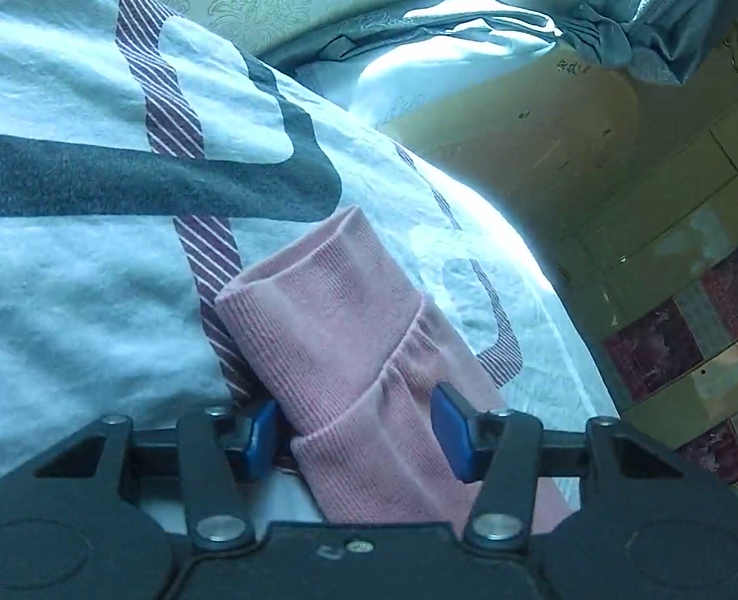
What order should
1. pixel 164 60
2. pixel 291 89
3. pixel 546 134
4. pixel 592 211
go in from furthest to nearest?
pixel 592 211 > pixel 546 134 > pixel 291 89 > pixel 164 60

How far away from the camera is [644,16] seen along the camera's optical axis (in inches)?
24.28

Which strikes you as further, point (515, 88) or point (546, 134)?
point (546, 134)

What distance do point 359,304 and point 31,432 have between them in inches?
4.81

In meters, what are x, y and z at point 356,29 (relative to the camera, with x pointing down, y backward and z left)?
(-0.354, -0.542, 0.016)

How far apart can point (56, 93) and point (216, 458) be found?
0.396 ft

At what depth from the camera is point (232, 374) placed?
130 mm

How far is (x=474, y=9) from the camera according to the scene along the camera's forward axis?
568 millimetres

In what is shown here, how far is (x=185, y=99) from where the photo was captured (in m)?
0.163

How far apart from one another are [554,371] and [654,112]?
58.46 inches

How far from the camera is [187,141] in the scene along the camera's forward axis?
15.5cm

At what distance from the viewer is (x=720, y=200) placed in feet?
6.212

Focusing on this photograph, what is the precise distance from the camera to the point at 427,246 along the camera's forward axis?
286mm

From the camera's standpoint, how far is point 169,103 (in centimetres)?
15.4

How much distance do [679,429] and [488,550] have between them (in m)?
2.695

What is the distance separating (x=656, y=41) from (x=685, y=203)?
176.4 cm

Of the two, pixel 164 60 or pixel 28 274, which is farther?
pixel 164 60

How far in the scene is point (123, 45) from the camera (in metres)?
0.145

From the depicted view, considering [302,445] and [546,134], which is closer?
[302,445]

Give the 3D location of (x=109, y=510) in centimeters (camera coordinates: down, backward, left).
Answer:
(3.2, -5.8, 3.9)

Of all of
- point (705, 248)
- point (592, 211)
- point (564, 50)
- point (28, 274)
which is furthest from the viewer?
point (592, 211)

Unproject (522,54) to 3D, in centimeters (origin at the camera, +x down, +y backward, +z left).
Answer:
(-37.9, -63.0, -24.1)

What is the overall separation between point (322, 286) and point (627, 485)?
0.398 feet
